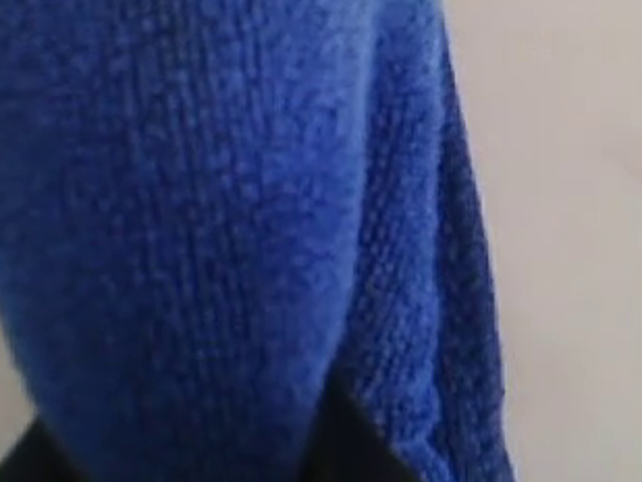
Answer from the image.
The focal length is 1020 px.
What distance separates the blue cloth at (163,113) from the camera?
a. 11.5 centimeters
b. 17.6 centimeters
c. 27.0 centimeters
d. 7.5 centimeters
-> d
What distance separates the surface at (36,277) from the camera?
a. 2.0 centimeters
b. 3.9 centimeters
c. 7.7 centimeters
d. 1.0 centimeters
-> c
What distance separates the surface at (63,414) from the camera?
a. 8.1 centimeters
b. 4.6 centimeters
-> a
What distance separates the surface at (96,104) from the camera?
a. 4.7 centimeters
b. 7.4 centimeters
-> b
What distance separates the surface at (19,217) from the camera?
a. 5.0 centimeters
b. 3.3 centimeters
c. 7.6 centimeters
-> c
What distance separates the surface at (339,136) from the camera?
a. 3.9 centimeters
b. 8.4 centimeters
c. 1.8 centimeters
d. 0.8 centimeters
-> b
